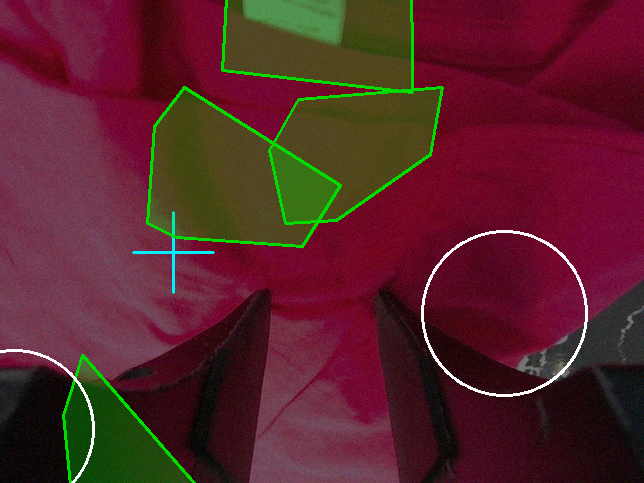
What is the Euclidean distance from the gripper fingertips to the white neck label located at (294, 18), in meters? approx. 0.092 m
